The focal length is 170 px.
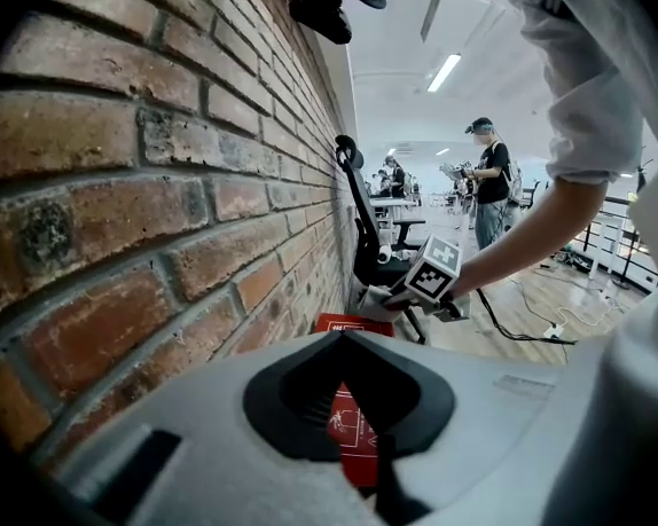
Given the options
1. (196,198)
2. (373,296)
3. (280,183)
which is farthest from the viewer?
(373,296)

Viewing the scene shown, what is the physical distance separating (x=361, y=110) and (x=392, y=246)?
3.55 m

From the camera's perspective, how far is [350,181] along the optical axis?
716mm

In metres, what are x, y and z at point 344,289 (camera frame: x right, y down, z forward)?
(0.103, 0.178, 1.147)

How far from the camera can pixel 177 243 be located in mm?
121

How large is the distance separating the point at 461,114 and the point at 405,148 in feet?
5.20

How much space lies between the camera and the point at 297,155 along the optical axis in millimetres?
383

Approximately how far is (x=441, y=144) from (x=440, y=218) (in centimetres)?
189.0

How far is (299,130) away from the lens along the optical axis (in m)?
0.39

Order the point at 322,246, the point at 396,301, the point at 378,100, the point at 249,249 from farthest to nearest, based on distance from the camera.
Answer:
1. the point at 378,100
2. the point at 322,246
3. the point at 396,301
4. the point at 249,249

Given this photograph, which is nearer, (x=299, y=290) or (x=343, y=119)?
(x=299, y=290)

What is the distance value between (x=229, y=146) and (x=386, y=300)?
396 mm

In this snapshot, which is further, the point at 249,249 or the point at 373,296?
the point at 373,296

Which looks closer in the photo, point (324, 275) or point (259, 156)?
point (259, 156)

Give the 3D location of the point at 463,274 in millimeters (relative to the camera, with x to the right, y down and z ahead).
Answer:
(229, 23, 249)

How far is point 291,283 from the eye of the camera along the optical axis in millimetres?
359

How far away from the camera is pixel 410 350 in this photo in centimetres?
8.2

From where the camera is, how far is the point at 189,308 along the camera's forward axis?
132 millimetres

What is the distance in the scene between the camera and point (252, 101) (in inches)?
7.59

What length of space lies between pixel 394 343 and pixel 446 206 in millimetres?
4821

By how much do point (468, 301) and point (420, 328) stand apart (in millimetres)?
796

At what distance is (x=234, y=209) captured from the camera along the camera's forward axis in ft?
0.63

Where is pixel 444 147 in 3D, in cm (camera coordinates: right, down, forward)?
(287.2, -287.8, 325.6)
